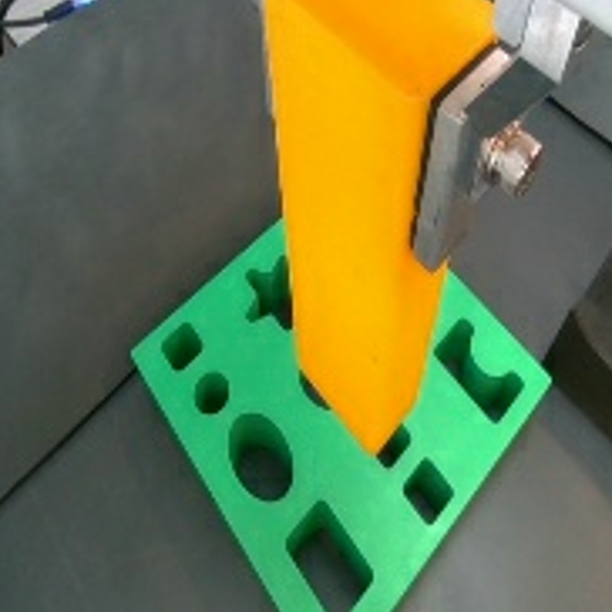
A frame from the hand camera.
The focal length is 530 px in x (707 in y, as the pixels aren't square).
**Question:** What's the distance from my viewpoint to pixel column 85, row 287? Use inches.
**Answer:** 16.9 inches

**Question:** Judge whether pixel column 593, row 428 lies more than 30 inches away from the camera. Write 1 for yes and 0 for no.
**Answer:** 0

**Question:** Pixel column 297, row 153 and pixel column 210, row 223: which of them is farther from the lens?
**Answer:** pixel column 210, row 223

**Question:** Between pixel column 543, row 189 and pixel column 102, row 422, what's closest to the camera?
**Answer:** pixel column 102, row 422

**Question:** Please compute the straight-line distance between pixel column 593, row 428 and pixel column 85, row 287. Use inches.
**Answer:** 16.7 inches

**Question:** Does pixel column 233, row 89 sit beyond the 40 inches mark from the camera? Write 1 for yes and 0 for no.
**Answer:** 0

